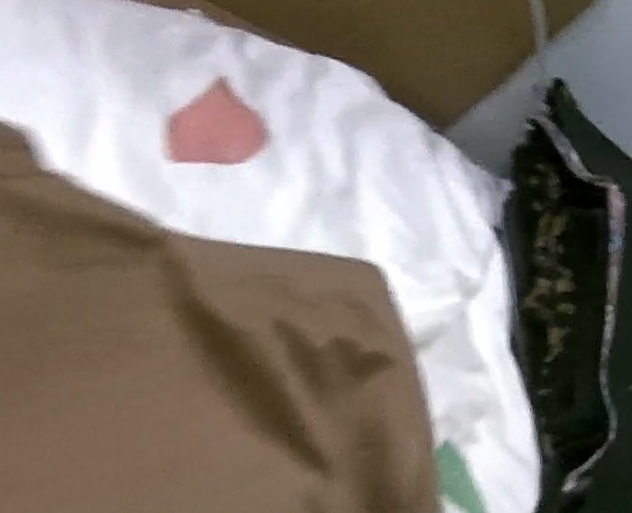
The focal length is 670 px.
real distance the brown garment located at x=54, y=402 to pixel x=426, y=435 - 0.15 metres
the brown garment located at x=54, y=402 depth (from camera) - 0.19 metres
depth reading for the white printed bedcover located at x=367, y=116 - 0.42 metres
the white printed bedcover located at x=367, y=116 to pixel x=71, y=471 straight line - 0.31 metres
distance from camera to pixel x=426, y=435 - 0.26 metres
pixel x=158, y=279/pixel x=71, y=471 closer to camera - pixel x=71, y=471
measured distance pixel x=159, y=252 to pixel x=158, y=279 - 0.01 metres
